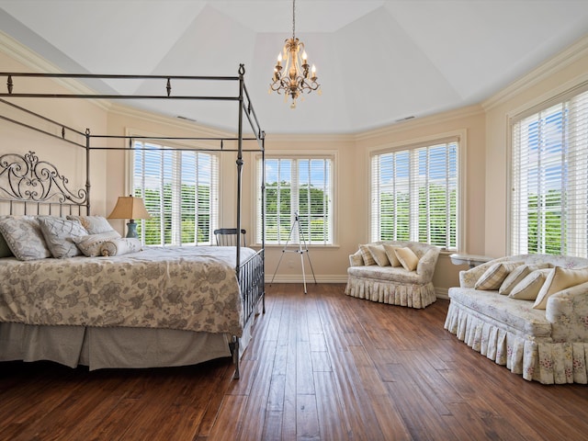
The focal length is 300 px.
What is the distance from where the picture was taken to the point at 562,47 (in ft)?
9.53

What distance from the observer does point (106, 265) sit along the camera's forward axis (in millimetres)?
2191

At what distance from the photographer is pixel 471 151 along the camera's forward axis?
4.36 meters

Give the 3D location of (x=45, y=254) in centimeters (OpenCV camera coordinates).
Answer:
(-203, 27, 243)

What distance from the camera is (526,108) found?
3.50 meters

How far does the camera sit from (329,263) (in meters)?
5.54

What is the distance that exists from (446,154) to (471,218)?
1.05 m

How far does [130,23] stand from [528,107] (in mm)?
4537

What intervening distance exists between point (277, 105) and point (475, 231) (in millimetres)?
3620

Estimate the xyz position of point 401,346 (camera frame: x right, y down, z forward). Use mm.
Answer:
(997, 1177, 2764)

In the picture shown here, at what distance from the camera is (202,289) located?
2184mm

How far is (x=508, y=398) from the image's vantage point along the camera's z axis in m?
1.96

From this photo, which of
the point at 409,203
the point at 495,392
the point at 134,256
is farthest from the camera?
the point at 409,203

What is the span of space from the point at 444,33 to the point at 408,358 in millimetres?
3537

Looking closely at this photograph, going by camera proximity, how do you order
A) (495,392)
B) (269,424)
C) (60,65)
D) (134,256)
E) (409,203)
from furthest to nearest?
(409,203) > (60,65) > (134,256) > (495,392) > (269,424)

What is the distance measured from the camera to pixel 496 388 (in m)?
2.08

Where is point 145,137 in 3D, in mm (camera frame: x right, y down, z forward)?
(-2168, -1215, 4336)

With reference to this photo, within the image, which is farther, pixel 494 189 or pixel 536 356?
pixel 494 189

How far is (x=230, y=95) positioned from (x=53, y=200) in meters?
2.72

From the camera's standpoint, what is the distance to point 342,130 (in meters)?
5.28

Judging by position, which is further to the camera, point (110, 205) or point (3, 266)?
point (110, 205)

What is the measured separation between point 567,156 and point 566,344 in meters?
1.93

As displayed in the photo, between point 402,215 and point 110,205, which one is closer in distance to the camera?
point 110,205
